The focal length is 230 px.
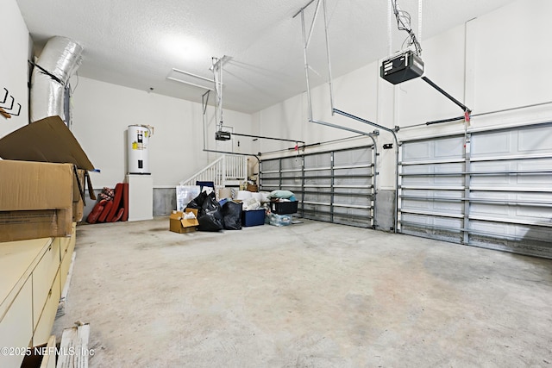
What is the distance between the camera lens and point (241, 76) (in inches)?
221

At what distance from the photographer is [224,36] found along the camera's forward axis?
4.07 metres

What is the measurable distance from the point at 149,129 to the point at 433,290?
6705 millimetres

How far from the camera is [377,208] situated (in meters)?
4.74

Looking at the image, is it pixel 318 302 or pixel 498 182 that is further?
pixel 498 182

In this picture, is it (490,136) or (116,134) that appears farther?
(116,134)

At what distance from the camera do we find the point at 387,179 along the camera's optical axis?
464 centimetres

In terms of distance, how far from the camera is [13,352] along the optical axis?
0.66 meters

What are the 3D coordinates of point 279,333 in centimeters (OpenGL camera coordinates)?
(2, -92, -141)

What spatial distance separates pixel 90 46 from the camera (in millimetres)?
4324

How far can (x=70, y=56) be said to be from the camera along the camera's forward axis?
13.3 ft

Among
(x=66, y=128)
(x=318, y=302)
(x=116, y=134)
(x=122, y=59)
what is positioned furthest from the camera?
(x=116, y=134)

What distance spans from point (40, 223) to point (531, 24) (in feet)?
18.5

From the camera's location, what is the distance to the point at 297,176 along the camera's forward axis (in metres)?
6.60

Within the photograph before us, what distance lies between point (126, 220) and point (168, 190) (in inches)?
56.3

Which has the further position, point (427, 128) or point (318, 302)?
point (427, 128)

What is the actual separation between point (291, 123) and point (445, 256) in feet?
16.7

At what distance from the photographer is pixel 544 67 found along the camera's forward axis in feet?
10.0

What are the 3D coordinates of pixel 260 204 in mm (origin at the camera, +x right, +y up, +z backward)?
(-379, -491, -5496)

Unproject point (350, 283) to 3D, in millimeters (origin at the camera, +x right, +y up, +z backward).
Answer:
(681, -913, -2113)

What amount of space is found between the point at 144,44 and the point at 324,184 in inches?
187

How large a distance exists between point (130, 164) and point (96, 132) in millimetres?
1125

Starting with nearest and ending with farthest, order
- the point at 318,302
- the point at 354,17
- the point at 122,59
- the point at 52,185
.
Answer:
the point at 52,185, the point at 318,302, the point at 354,17, the point at 122,59
